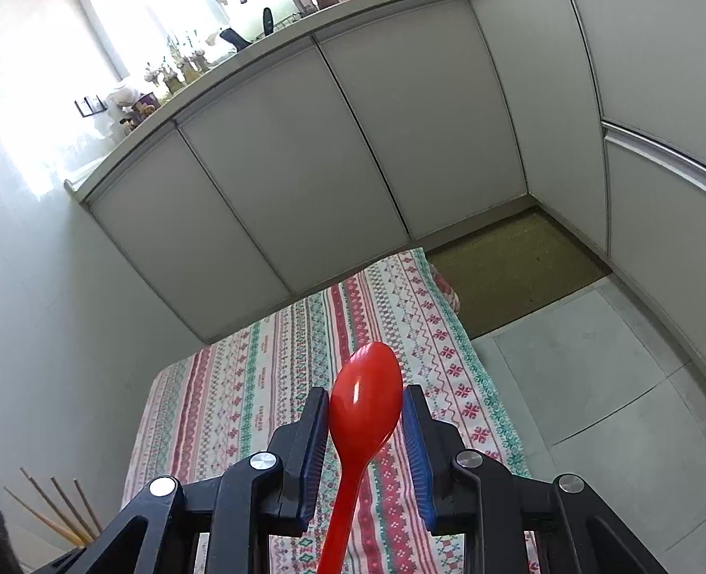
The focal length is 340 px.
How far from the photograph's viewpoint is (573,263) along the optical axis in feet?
2.558

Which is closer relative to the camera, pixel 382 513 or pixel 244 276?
pixel 382 513

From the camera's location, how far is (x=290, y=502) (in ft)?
0.222

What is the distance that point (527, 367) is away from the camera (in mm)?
646

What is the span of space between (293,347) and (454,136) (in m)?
0.698

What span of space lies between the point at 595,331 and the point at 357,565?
26.77 inches

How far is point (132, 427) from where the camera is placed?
69.5 centimetres

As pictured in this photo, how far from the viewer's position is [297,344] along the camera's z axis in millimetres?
511

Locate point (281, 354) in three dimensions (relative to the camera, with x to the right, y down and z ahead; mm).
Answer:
(-111, 103, 509)

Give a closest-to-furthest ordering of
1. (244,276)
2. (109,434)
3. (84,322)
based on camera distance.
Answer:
(109,434), (84,322), (244,276)

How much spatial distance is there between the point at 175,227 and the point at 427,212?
743 mm

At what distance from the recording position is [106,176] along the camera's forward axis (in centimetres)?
76.3

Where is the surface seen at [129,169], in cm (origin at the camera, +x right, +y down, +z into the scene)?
(-63.2, -34.1, 77.1)

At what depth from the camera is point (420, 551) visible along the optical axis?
0.223 metres

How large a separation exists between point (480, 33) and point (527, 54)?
0.191 m

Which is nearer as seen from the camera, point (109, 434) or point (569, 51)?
point (569, 51)

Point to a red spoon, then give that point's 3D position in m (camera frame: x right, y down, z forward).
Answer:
(362, 408), at (0.003, 0.041, 0.111)

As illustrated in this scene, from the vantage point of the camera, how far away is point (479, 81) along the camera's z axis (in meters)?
0.737
